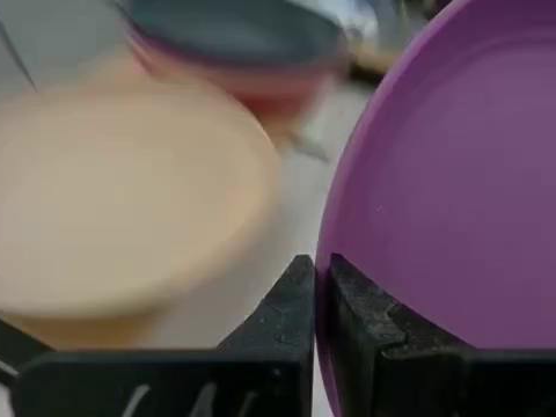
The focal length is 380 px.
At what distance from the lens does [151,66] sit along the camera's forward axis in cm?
30.0

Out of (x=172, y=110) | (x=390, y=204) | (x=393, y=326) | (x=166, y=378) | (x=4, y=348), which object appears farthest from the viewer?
(x=172, y=110)

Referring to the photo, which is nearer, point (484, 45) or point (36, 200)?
point (484, 45)

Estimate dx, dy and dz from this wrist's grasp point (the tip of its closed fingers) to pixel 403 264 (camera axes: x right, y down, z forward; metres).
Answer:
(0.034, 0.000, 0.026)

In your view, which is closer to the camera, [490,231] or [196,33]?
[490,231]

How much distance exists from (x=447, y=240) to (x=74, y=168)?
0.763 feet

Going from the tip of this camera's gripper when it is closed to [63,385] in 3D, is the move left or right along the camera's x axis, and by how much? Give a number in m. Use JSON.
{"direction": "left", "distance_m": 0.032}

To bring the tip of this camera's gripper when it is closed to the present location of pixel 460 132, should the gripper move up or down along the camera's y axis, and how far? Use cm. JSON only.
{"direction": "up", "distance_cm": 4.8}

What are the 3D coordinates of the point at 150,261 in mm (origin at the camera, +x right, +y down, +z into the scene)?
(-72, 30, 212)

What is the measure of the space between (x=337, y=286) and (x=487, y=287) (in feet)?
0.31

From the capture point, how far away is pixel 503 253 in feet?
0.48

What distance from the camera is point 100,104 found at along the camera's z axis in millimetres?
294

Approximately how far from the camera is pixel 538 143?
14.5 cm

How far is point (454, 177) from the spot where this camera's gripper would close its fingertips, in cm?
6.9

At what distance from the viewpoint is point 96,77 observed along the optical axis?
12.23 inches

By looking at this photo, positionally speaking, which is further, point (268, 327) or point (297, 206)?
point (297, 206)

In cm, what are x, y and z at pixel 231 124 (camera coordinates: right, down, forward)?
(-3.6, -6.5, 29.2)

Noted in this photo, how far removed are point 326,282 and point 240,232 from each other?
147mm

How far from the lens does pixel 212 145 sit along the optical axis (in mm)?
277

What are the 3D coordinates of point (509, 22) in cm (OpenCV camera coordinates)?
(8.2, -6.6, 13.1)

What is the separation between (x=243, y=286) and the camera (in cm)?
36.1

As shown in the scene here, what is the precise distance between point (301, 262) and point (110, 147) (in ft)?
0.72

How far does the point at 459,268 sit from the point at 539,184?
4.7cm

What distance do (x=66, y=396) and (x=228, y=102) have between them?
289 millimetres

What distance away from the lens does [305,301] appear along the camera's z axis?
2.94 inches

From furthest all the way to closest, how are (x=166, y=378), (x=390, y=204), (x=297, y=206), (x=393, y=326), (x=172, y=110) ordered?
(x=297, y=206) > (x=172, y=110) > (x=390, y=204) > (x=393, y=326) > (x=166, y=378)

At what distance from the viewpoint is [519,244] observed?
14.7 cm
